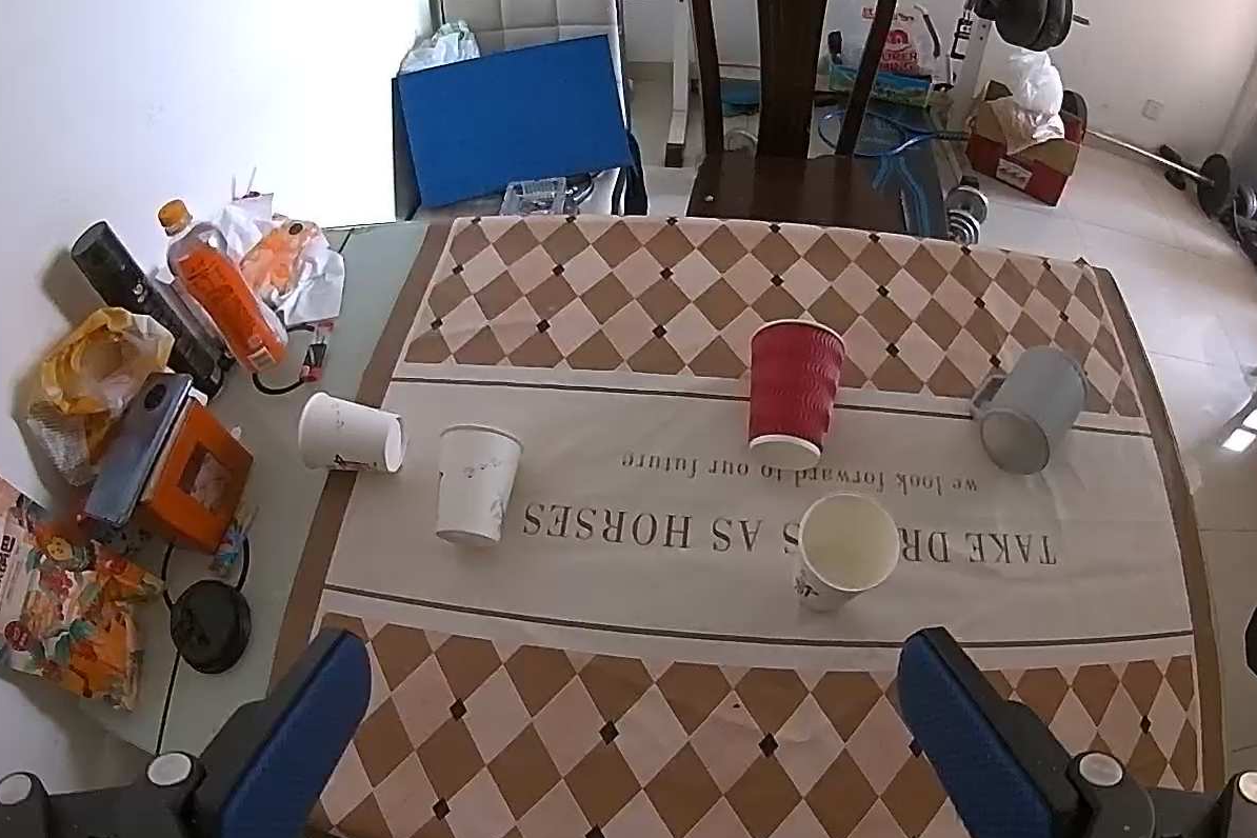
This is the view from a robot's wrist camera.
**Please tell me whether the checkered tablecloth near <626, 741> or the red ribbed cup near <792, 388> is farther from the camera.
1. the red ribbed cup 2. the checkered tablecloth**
1

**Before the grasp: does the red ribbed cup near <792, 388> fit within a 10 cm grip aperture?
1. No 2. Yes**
2

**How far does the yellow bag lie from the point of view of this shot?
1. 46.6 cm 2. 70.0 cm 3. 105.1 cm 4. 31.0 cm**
1

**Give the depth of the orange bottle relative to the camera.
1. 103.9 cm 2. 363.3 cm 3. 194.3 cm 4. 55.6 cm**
4

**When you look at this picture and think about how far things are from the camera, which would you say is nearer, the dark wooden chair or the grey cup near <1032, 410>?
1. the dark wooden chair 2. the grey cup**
2

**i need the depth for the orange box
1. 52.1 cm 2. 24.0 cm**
1

